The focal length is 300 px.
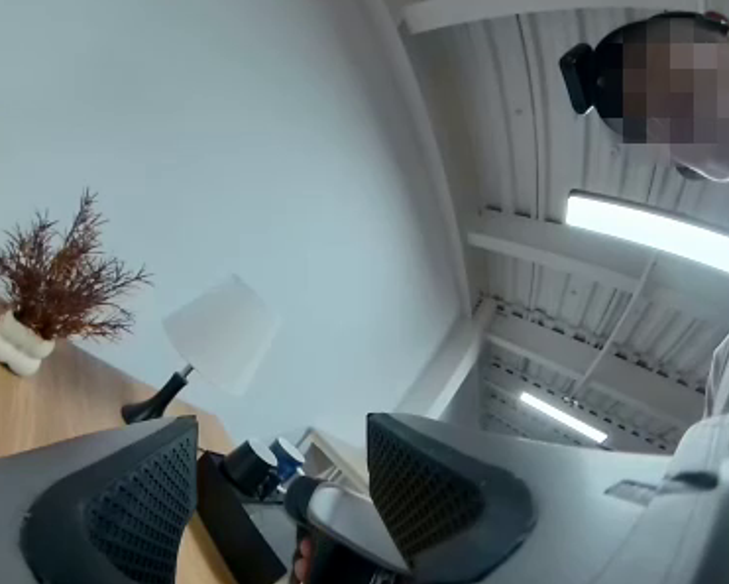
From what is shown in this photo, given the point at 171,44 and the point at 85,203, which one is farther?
the point at 171,44

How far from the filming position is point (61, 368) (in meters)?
0.358

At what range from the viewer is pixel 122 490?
0.178ft

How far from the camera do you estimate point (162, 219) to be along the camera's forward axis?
81.5 cm

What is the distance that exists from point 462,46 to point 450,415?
345.1 cm

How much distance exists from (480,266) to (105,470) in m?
2.860

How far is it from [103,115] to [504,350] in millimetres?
3901

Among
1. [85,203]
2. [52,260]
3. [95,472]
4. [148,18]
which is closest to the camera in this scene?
[95,472]

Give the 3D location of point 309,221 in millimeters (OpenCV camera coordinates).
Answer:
(-238, -317, 1288)

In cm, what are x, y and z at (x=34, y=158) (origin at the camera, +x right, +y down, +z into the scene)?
(-91.7, -37.5, 45.0)

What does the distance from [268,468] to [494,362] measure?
3.766 m

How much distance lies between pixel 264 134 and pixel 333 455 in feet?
5.840

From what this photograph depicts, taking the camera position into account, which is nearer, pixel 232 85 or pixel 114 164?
pixel 114 164

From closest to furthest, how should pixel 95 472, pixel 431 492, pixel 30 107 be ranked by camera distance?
pixel 95 472
pixel 431 492
pixel 30 107

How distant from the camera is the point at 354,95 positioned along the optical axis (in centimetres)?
128.1

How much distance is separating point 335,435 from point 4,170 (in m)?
2.218

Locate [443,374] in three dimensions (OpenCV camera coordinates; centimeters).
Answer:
(67.5, 69.5, 258.3)

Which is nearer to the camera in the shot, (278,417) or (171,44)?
(171,44)

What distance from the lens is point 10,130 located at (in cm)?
36.8

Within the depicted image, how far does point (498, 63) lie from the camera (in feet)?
4.902

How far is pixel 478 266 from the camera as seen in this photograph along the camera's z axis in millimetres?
2651

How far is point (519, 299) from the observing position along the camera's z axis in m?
2.920

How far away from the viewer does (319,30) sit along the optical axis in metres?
1.033
